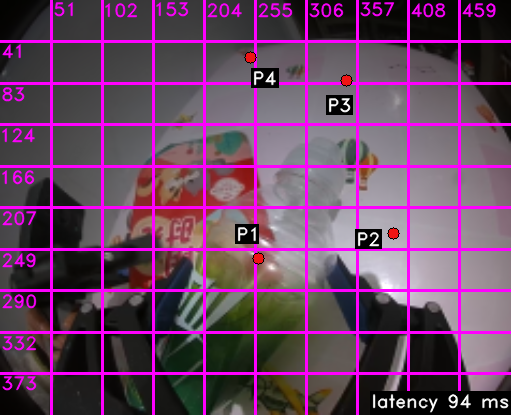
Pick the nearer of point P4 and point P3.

point P3

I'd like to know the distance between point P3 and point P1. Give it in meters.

about 0.26 m

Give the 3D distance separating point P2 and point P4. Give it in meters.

about 0.48 m

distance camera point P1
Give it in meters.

about 0.07 m

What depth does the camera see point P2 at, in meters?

about 0.11 m

